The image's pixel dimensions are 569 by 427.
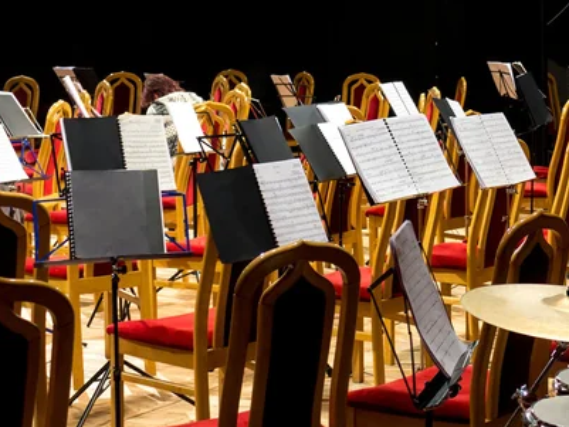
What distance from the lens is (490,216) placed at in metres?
4.22

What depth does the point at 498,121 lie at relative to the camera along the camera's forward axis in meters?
4.24

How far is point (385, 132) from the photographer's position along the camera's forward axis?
11.8 feet

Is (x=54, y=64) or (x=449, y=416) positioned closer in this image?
(x=449, y=416)

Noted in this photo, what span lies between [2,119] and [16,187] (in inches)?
24.1

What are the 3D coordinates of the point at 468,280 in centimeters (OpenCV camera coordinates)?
(72, 26, 426)

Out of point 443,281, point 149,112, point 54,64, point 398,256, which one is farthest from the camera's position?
point 54,64

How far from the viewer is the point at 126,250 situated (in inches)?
113

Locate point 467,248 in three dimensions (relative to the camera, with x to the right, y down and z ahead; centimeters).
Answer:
(71, 14, 427)

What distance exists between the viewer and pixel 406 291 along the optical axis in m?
2.05

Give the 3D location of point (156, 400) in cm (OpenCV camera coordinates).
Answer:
(-49, 72, 428)

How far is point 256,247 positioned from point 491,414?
728 millimetres

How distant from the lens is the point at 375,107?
8.34m

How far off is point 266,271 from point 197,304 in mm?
980

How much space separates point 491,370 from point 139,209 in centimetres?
100

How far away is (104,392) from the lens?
4325 mm

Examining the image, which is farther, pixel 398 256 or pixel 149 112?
pixel 149 112

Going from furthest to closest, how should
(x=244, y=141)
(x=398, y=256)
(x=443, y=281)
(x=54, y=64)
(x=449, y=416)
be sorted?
1. (x=54, y=64)
2. (x=443, y=281)
3. (x=244, y=141)
4. (x=449, y=416)
5. (x=398, y=256)

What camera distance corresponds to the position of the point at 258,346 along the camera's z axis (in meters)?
2.36

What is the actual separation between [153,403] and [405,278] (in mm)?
2365

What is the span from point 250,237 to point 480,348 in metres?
0.63

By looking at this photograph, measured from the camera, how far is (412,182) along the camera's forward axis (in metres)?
3.60

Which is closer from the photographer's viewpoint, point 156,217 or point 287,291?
point 287,291
